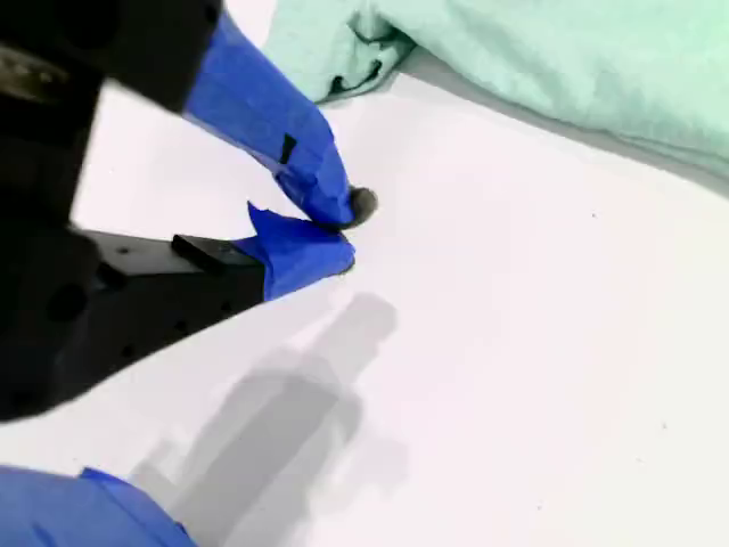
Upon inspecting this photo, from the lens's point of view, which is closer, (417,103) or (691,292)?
(691,292)

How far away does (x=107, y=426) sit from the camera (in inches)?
6.51

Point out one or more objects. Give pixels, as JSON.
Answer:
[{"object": "sleeve", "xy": [343, 51]}]

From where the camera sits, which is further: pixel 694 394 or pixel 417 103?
pixel 417 103

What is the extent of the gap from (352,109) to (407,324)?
3.98 inches

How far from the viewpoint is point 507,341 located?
0.411 ft

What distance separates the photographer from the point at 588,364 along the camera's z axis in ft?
0.378

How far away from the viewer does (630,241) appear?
0.125 m

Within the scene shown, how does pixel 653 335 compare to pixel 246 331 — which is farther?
pixel 246 331

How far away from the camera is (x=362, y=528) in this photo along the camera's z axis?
0.121m

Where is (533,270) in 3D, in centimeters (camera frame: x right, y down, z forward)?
(4.8, -0.2, 13.1)

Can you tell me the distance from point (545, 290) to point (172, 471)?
0.431 ft

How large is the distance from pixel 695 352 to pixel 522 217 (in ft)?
0.190

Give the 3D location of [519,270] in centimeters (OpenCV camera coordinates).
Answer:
(4.5, -0.3, 13.2)

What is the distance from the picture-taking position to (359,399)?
13.4cm

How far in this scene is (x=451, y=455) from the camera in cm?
12.0

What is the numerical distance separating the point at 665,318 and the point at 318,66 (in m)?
0.163

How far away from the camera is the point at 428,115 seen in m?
0.171
